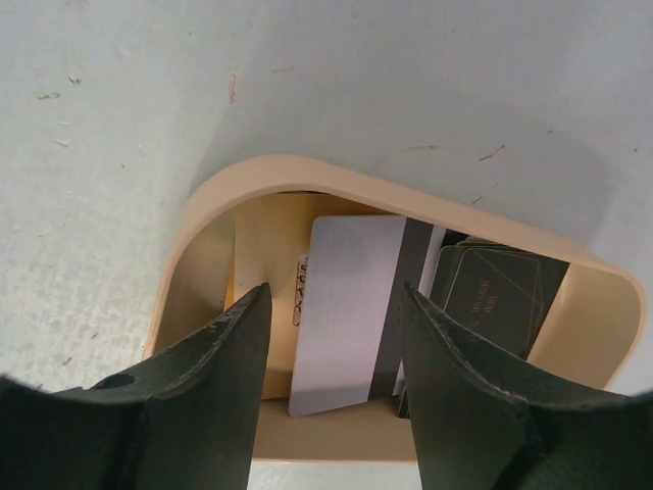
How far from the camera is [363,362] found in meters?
0.174

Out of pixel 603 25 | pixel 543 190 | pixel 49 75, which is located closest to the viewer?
pixel 49 75

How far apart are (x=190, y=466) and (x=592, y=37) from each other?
0.632ft

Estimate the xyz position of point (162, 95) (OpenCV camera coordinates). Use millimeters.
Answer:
(-51, -46, 137)

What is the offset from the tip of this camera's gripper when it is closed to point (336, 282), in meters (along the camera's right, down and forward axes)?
(0.001, -0.004, 0.005)

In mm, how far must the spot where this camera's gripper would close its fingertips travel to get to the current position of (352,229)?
23

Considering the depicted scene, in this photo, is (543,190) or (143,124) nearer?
(143,124)

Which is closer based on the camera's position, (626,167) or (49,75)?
(49,75)

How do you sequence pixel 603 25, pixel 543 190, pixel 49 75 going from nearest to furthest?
pixel 49 75
pixel 603 25
pixel 543 190

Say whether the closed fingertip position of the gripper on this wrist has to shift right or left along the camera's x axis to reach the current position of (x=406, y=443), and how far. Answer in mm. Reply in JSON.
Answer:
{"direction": "right", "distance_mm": 30}

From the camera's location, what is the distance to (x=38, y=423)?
0.039 meters

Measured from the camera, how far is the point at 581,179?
191 mm

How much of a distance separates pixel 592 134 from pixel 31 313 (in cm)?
23.0

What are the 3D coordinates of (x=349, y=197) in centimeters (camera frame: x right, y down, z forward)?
(0.7, -1.4, 13.0)

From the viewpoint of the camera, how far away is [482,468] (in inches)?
2.58

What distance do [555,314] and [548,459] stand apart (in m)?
0.166

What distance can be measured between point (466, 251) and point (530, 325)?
0.056m

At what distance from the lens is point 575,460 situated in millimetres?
46

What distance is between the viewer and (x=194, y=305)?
0.145m

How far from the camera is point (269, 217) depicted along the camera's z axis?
144 millimetres

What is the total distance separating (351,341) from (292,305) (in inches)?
1.09

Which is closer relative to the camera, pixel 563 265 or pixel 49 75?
pixel 49 75

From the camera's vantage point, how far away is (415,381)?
0.115m

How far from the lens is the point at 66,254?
0.151m

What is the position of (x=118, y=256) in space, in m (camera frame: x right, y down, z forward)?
(-0.072, 0.004, 0.155)

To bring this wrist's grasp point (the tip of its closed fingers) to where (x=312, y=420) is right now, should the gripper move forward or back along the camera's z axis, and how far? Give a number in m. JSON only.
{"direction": "forward", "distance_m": 0.024}

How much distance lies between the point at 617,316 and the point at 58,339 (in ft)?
0.722
